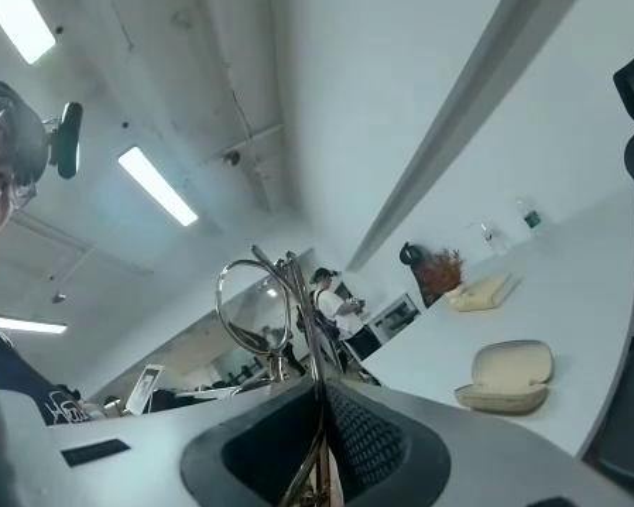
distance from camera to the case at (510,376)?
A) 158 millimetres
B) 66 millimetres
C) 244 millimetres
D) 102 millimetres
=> C
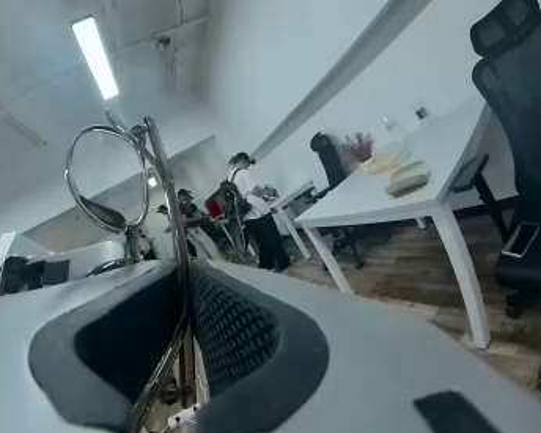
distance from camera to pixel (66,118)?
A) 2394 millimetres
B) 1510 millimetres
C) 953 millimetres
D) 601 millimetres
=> A
